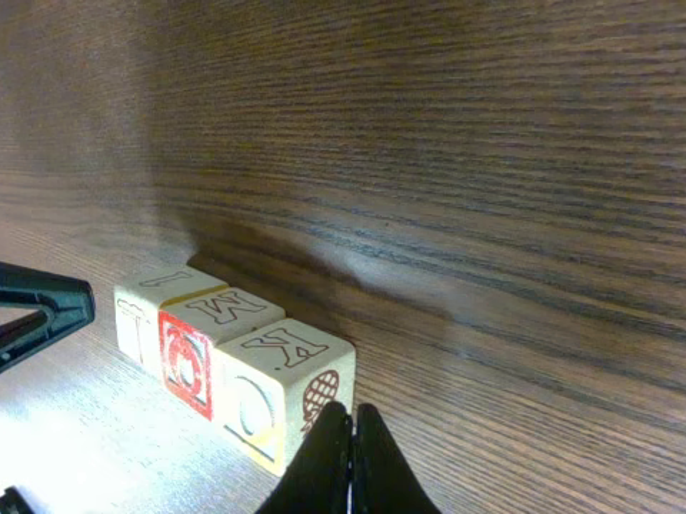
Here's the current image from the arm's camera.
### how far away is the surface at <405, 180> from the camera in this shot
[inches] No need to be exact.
5 inches.

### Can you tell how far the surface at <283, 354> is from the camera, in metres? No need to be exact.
0.13 metres.

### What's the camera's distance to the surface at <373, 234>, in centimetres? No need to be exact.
13 centimetres.

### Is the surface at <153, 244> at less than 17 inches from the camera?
Yep.

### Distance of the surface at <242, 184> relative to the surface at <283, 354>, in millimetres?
62 millimetres.

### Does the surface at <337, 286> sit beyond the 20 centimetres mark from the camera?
Nope.

